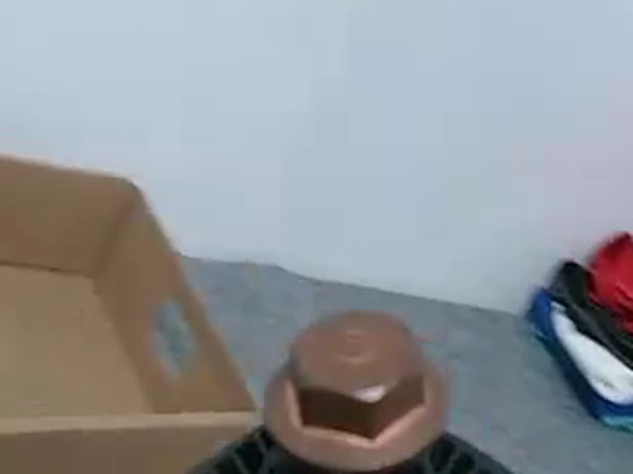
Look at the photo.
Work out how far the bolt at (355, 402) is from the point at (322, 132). ~20.5 inches.
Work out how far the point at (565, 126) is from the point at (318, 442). ~24.2 inches.
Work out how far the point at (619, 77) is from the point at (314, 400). ~24.6 inches.
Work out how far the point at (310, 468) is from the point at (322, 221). ~21.8 inches.
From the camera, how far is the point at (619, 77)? ~26.5 inches.
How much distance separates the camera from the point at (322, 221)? ~26.0 inches.
